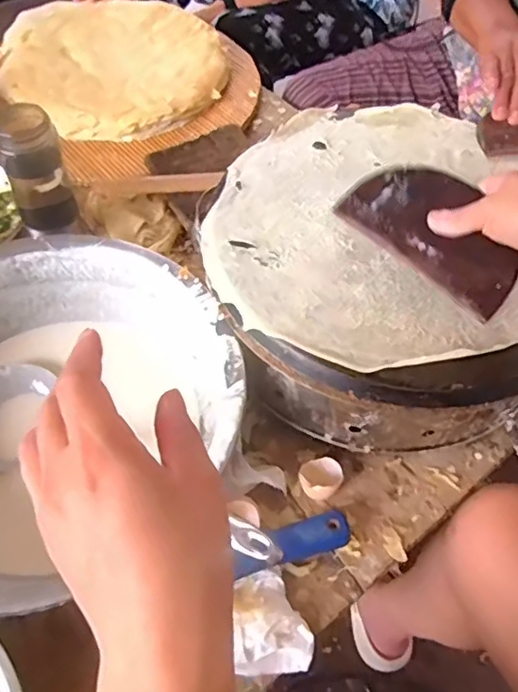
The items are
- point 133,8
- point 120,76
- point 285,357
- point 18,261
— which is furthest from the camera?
point 133,8

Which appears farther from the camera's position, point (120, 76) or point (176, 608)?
point (120, 76)

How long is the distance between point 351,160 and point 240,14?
631 millimetres

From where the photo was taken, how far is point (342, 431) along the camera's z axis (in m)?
0.556

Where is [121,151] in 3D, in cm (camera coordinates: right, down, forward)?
(-19.6, -27.7, 82.9)

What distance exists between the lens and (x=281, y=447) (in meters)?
0.600

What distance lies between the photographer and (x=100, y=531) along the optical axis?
0.221 meters

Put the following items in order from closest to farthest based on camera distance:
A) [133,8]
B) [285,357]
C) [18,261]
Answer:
[285,357], [18,261], [133,8]

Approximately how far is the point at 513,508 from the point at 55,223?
57.8cm

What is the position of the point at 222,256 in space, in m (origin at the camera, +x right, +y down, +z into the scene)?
(-0.034, -0.083, 0.541)

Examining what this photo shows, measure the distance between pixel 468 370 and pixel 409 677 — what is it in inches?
26.40

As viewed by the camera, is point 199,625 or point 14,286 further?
point 14,286

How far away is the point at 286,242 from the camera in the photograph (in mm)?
550

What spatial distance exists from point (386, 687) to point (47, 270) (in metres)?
0.799

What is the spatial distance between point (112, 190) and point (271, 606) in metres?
0.557

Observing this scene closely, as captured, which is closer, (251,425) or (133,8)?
(251,425)

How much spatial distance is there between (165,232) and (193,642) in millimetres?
603

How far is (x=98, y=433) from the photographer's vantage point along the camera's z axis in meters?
0.229

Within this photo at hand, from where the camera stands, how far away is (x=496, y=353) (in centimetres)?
48.4

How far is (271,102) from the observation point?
914 mm

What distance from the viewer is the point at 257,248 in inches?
21.42

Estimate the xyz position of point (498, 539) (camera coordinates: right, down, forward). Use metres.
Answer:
(0.209, 0.169, 0.511)

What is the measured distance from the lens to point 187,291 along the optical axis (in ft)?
1.913
